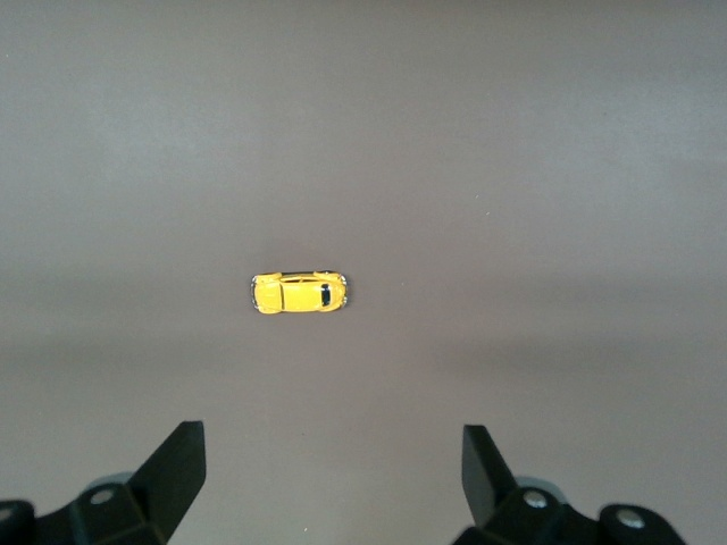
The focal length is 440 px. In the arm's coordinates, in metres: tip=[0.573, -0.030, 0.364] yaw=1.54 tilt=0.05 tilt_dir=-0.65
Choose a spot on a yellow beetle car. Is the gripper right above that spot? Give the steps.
Yellow beetle car: pixel (319, 290)
Where the gripper would land: (364, 275)
Error right in the picture ≈ -0.049 m
Error up in the picture ≈ -0.012 m
Picture right, in the arm's axes = (cos(yaw), sin(yaw)) = (cos(1.54), sin(1.54)) = (0.031, 1.000)
Picture up, in the arm's axes = (-sin(yaw), cos(yaw)) = (-1.000, 0.031)
Move = error right * picture right + error up * picture up = -0.049 * (0.031, 1.000) + (-0.012) * (-1.000, 0.031) = (0.010, -0.049) m
New position = tip + move = (0.573, -0.030) + (0.010, -0.049) = (0.583, -0.079) m
Length of the move = sqrt(0.010^2 + (-0.049)^2) = 0.050 m
Lined up (within 0.02 m)? 0.050 >= 0.02, so no
